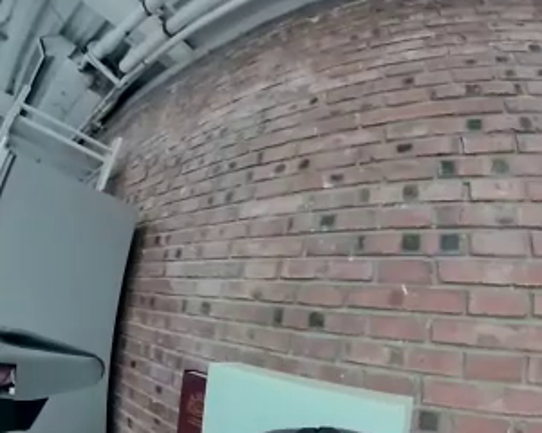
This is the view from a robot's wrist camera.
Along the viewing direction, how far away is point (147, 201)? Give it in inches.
48.1 inches.

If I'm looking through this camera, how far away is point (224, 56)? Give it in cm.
137.6 centimeters.

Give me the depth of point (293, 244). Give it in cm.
66.8 centimeters.

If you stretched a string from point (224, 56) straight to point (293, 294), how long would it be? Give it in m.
1.286 meters.

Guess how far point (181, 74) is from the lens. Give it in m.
1.633 meters.

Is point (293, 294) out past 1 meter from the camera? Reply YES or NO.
NO.

